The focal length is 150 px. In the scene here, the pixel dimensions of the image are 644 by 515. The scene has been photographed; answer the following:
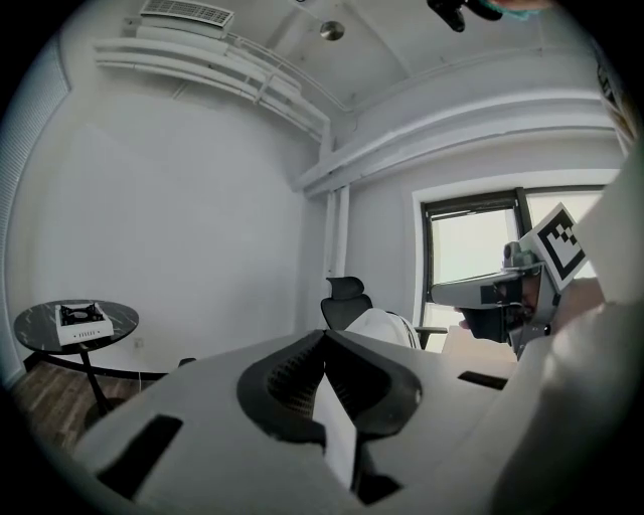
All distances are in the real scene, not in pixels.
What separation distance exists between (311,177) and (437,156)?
48.05 inches

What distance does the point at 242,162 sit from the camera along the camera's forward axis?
1.322 meters

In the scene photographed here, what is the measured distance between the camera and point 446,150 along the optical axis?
2.978 feet

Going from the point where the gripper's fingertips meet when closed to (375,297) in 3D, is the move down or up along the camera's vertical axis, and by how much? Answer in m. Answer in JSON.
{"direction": "down", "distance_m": 0.329}

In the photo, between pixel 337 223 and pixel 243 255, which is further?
pixel 337 223

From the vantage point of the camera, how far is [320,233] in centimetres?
202.3

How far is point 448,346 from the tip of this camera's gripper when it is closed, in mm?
989

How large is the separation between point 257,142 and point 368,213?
150.0 centimetres

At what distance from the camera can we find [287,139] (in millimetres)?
1696

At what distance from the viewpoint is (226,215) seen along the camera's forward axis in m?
1.247

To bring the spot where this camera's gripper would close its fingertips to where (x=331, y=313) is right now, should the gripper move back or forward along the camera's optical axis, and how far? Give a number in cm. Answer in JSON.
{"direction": "forward", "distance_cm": 79.0}

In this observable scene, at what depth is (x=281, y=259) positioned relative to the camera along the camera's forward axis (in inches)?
63.85

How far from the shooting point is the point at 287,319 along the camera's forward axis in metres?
1.632

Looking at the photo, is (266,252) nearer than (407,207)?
No

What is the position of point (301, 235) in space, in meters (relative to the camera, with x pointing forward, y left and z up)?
(1.813, 0.252, 0.244)

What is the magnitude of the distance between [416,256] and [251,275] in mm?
1500

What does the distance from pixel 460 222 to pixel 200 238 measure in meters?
2.375

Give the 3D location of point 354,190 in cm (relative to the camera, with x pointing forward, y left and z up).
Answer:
(165.8, -37.6, 75.9)

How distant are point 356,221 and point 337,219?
8.20 inches

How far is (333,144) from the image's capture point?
1.812 metres

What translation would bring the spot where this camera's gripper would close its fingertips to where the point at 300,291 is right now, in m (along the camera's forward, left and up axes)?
(1.656, 0.267, -0.367)

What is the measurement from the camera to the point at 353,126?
1583 millimetres

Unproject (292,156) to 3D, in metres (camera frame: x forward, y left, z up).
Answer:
(1.745, 0.387, 1.293)

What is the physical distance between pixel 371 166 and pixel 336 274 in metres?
1.048
